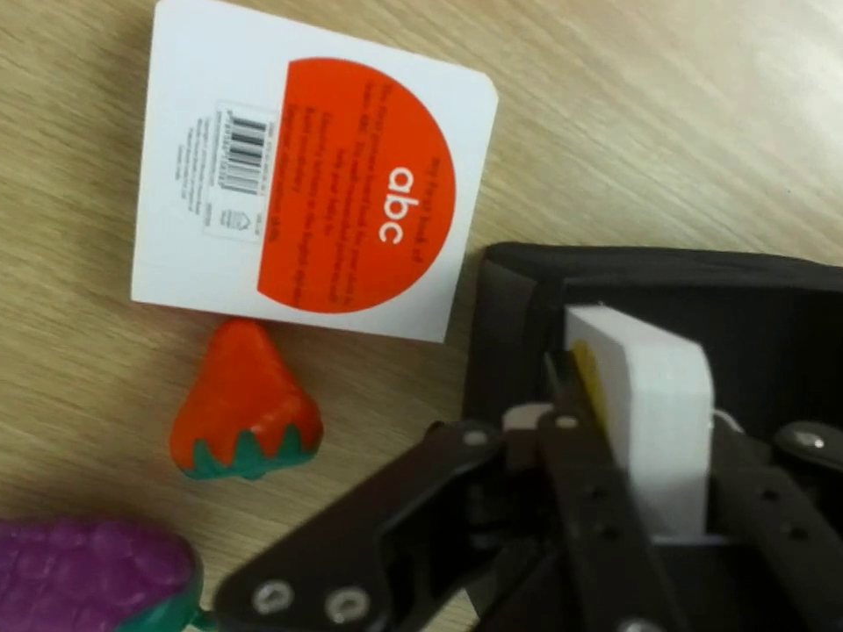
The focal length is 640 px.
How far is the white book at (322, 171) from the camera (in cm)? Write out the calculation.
Physical span ~ 10.0 cm
Endpoints: (143, 146), (477, 193)
Span in pixels = sqrt((477 - 143)**2 + (193 - 146)**2) = 337 px
Distance = focal length * physical span / span in pixels = 640 * 10.0 / 337 = 19.0 cm
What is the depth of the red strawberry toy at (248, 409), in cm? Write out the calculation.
Physical span ~ 4.2 cm
Endpoints: (192, 384), (319, 442)
Span in pixels = sqrt((319 - 192)**2 + (442 - 384)**2) = 140 px
Distance = focal length * physical span / span in pixels = 640 * 4.2 / 140 = 19.2 cm
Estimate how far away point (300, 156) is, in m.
0.195
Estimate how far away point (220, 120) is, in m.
0.187
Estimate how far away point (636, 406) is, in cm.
11.1
